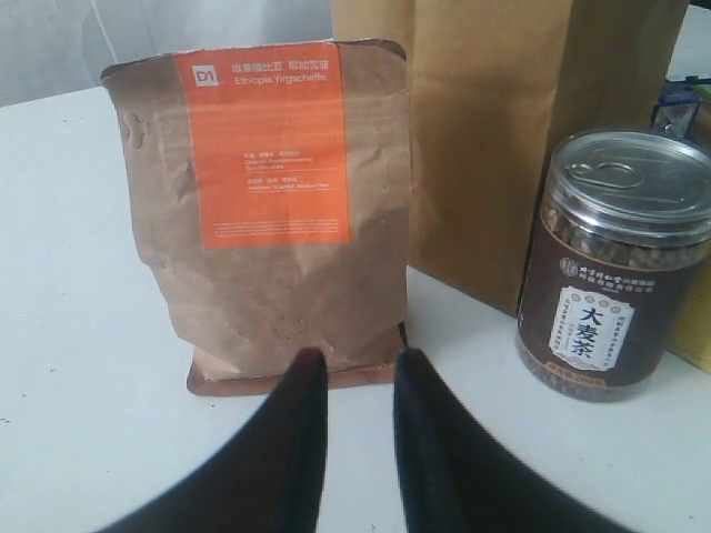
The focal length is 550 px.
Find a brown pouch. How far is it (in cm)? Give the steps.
Position in the image: (268, 152)
Opposite edges: (133, 230), (408, 207)
Size in pixels = √((408 − 133)² + (230 − 207)²) = 276 px
Real size ≈ 12.2 cm
Depth = focal length × real size ÷ size in pixels = 550 × 12.2 ÷ 276 = 24.3 cm
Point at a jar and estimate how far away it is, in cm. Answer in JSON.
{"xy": [620, 249], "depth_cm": 22.6}
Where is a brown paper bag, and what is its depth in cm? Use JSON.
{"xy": [512, 77], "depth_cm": 25.2}
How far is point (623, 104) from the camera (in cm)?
32.5
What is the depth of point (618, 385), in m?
0.28
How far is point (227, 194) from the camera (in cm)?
24.1
